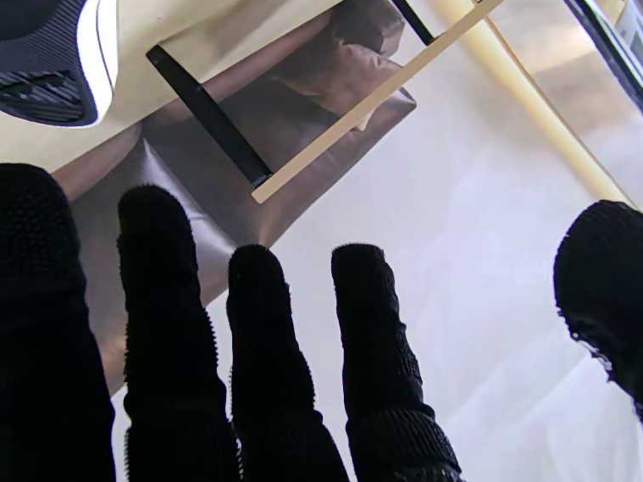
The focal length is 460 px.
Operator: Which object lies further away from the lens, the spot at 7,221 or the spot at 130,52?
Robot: The spot at 130,52.
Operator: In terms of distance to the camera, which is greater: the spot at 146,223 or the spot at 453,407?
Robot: The spot at 453,407.
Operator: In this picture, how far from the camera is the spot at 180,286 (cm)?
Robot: 9.7 cm.
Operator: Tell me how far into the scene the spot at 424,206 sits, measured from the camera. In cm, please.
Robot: 73.3 cm.
